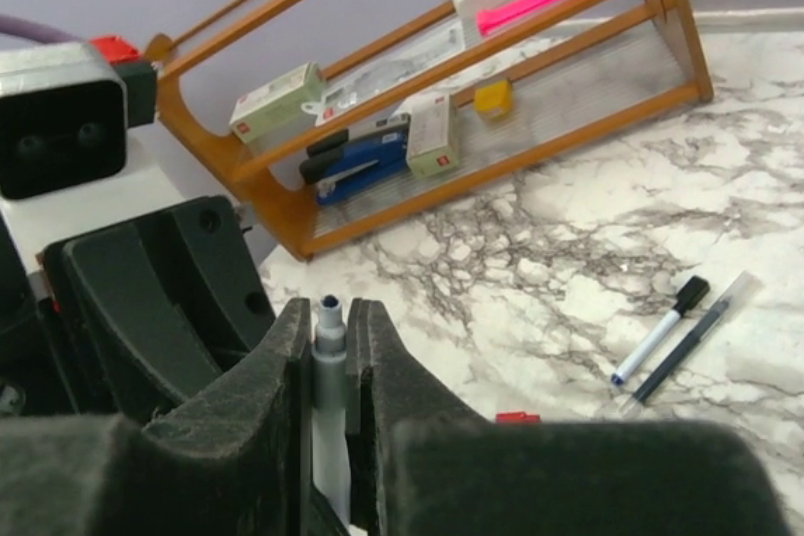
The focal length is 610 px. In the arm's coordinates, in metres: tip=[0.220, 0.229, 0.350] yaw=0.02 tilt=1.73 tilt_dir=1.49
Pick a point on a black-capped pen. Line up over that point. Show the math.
Black-capped pen: pixel (660, 333)
Going straight down, the gripper lands: below the image
Gap right in the image ≈ 0.075 m
Gap up in the image ≈ 0.199 m
Image right, in the arm's axes = (cos(yaw), sin(yaw)) = (cos(0.02), sin(0.02)) = (1.000, 0.020)
Image up, in the arm's axes = (-sin(yaw), cos(yaw)) = (-0.020, 1.000)
Move = gap right × image right + gap up × image up = 0.075 × (1.000, 0.020) + 0.199 × (-0.020, 1.000) = (0.071, 0.201) m
New position = tip + move = (0.220, 0.229) + (0.071, 0.201) = (0.291, 0.430) m
Length of the move = √(0.071² + 0.201²) = 0.213 m
Lined up before moving (within 0.02 m)? 0.213 ≥ 0.02, so no
